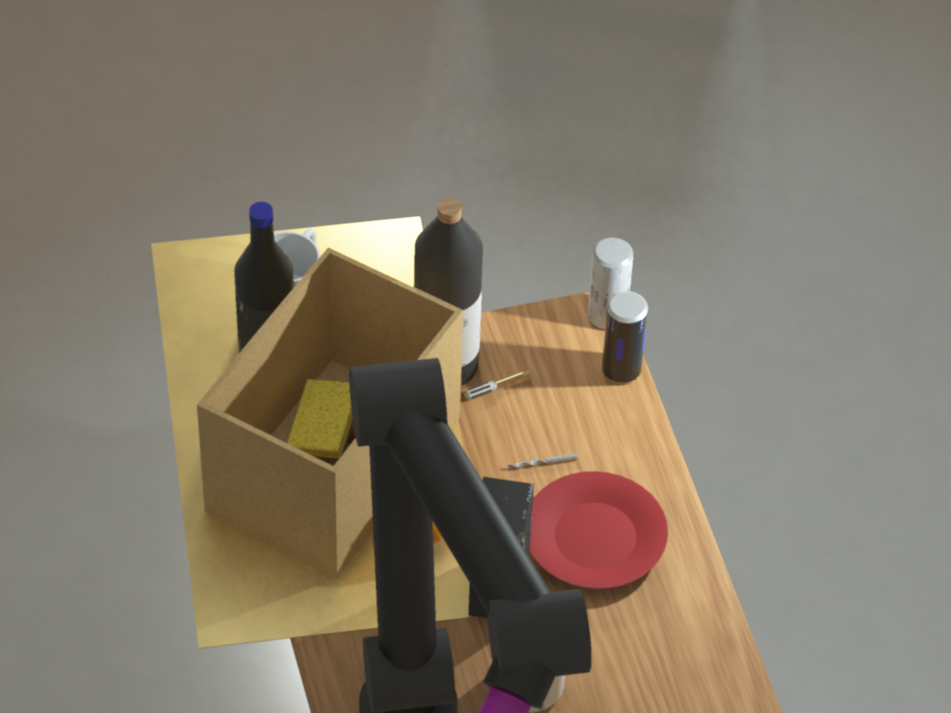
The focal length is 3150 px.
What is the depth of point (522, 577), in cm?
340.1
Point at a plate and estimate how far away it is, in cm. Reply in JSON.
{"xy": [597, 529], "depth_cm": 401.6}
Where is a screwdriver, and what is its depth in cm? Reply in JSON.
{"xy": [490, 386], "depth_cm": 414.9}
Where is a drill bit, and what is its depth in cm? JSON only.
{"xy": [545, 460], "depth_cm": 408.1}
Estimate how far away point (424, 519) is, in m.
3.595
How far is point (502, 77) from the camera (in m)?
5.443
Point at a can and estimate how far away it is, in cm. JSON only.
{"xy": [608, 276], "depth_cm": 414.1}
